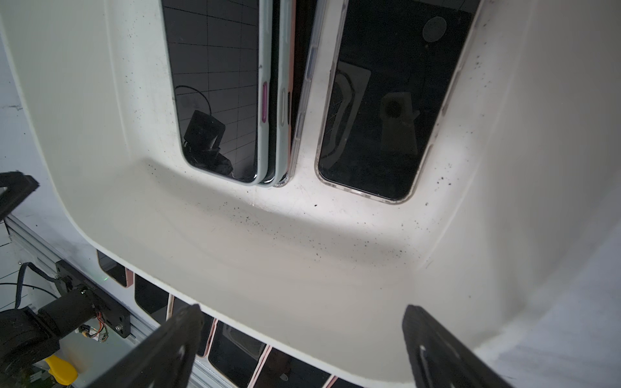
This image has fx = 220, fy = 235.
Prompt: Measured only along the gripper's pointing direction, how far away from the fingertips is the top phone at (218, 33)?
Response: 92 mm.

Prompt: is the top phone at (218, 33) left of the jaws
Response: Yes.

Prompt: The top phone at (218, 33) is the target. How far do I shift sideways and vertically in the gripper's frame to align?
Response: Left: 51 mm / up: 110 mm.

